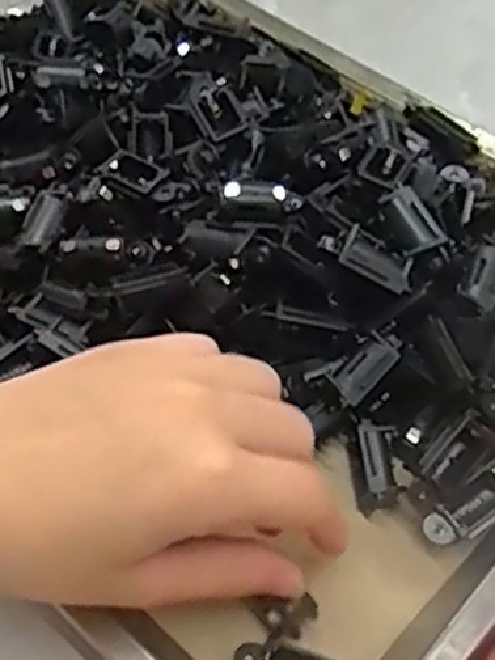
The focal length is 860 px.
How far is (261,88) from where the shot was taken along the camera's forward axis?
36.3 centimetres

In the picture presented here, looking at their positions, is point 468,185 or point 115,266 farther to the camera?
point 468,185

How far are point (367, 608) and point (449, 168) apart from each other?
7.08 inches

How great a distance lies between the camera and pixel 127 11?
419mm

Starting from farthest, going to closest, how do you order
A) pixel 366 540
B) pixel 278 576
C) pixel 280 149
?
pixel 280 149 > pixel 366 540 > pixel 278 576

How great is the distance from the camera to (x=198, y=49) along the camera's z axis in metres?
0.388

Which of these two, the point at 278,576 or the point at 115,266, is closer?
the point at 278,576

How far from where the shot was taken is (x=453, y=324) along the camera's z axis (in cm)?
30.7

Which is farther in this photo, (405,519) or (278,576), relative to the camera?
(405,519)

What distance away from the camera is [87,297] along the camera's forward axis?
324mm

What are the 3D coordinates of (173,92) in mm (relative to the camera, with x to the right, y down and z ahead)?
(-31, -98, 371)

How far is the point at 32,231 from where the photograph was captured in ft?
1.095

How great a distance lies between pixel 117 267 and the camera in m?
0.325

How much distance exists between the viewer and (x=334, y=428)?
0.318m

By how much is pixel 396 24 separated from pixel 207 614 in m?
0.322

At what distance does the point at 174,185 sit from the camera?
341mm

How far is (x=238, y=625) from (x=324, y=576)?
0.037 metres

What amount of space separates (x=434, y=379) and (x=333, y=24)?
234 millimetres

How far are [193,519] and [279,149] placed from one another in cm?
16.7

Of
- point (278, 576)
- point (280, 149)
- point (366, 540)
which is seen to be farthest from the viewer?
point (280, 149)

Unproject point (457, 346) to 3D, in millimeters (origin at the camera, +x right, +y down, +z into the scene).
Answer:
(74, 7, 306)

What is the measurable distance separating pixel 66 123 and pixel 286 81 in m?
0.092

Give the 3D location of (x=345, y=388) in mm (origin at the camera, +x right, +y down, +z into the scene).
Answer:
(34, 21, 299)
